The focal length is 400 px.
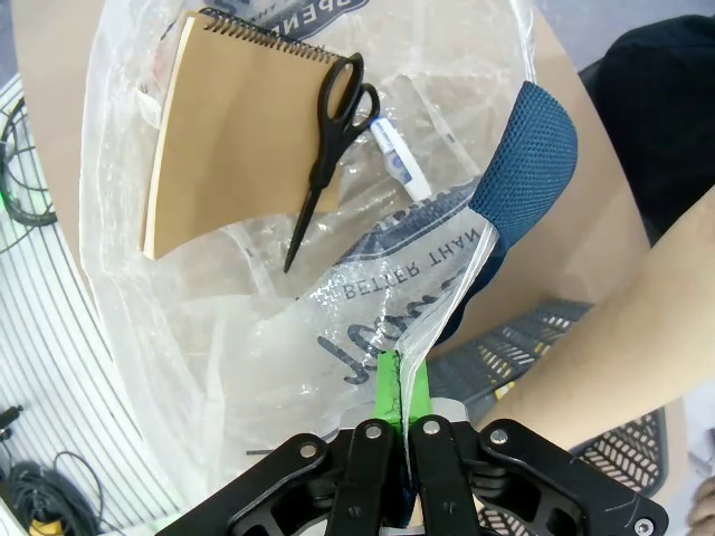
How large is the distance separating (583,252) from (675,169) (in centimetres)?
15.9

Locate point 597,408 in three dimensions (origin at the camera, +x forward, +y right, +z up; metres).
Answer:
(0.198, 0.139, -0.077)

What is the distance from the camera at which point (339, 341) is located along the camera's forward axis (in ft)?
0.619

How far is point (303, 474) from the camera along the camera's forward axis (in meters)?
0.088

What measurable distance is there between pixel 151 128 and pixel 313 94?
0.605 ft

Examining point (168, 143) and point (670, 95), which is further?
point (670, 95)

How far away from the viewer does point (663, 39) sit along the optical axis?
1.006ft

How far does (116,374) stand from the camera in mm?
532

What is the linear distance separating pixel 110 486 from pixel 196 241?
0.517m

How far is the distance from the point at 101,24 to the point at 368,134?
1.172 feet

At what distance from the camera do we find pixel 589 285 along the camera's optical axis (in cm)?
39.4

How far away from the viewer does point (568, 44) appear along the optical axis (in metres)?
1.247

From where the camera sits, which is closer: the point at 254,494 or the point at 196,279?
the point at 254,494

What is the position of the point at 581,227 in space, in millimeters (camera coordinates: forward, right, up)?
(388, 239, 53)

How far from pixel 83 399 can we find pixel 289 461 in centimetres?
63.6

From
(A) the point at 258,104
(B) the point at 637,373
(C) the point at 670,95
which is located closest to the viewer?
(B) the point at 637,373

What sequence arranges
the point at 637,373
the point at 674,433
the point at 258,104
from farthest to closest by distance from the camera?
the point at 674,433, the point at 258,104, the point at 637,373

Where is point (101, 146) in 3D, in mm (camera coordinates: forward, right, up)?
(359, -276, 139)

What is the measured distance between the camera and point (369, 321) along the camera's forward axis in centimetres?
19.2

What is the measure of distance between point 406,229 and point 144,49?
0.368 meters

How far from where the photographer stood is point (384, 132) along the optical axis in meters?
0.345

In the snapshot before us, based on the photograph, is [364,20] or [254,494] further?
[364,20]

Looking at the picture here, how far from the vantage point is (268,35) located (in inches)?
8.99
